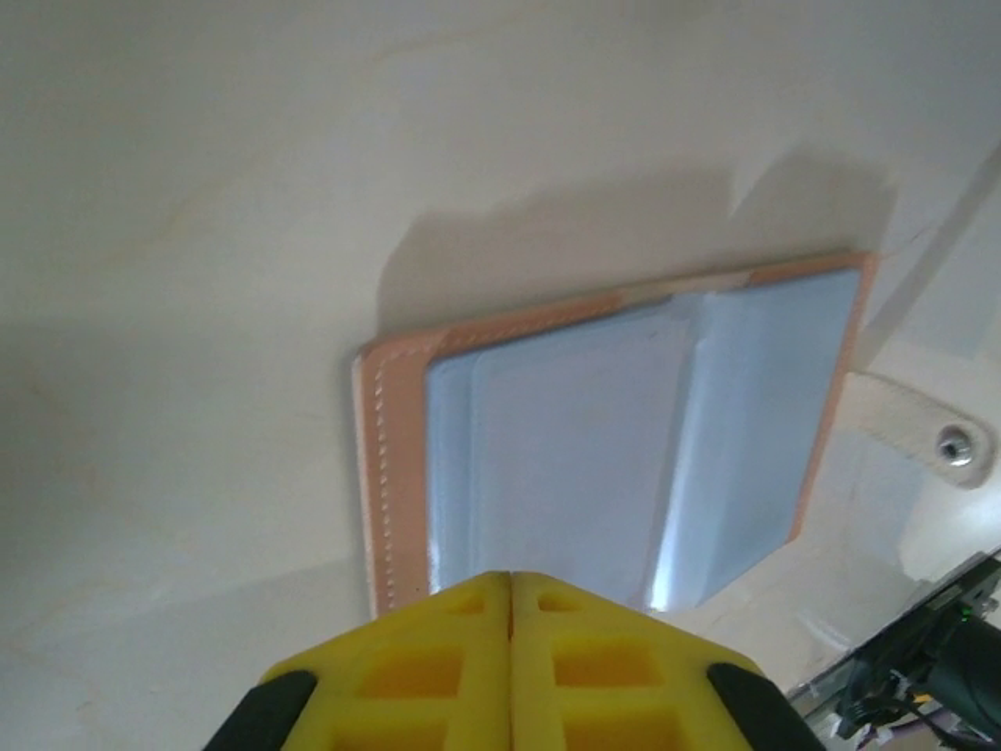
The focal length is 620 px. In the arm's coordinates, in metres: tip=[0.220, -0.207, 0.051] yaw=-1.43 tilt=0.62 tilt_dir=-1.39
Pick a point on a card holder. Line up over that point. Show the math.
Card holder: at (626, 438)
Spot straight below the gripper: (415, 503)
Error right in the image ~ 0.056 m
Error up in the image ~ -0.005 m (measured parallel to the ground, though from here the point appears above the landing spot)
Image right, in the arm's axes = (cos(yaw), sin(yaw)) = (cos(-1.43), sin(-1.43)) = (0.140, -0.990)
Image up, in the arm's axes = (-sin(yaw), cos(yaw)) = (0.990, 0.140)
Move = error right * image right + error up * image up = 0.056 * (0.140, -0.990) + (-0.005) * (0.990, 0.140) = (0.003, -0.056) m
New position = tip + move = (0.220, -0.207) + (0.003, -0.056) = (0.223, -0.263) m
Length of the move = sqrt(0.003**2 + (-0.056)**2) = 0.056 m
Lined up before the move (within 0.02 m)? 0.056 >= 0.02, so no
